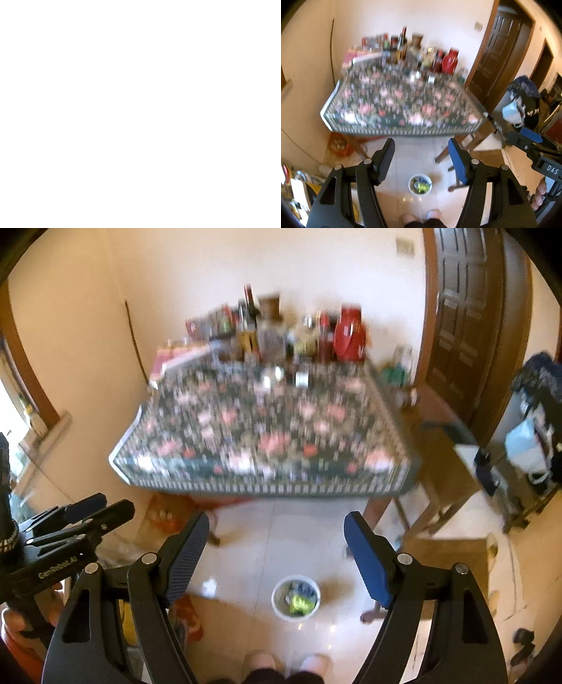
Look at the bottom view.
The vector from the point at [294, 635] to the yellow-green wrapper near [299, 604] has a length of 20.9 centimetres.
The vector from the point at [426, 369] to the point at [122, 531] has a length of 186.5 centimetres.
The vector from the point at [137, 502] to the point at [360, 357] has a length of 131.7 centimetres.
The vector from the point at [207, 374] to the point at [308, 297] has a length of 57.3 centimetres.
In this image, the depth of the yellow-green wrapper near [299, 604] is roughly 69.4 centimetres.
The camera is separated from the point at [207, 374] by 67.9 centimetres.
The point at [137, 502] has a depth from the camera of 108.3 centimetres.
